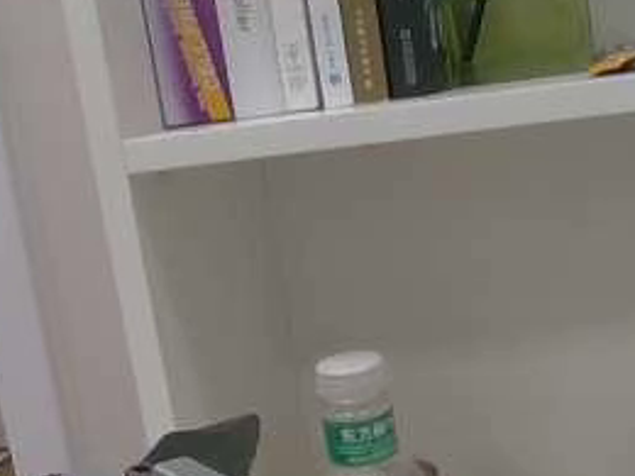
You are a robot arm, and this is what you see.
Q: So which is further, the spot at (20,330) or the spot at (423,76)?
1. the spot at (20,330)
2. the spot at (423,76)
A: 1
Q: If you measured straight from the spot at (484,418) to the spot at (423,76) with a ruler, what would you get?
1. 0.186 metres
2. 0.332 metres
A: 2
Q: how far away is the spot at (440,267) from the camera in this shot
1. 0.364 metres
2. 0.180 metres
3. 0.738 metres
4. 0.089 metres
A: 3
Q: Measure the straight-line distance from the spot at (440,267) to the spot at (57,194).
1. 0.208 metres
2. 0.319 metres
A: 2
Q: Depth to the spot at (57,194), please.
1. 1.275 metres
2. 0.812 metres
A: 2
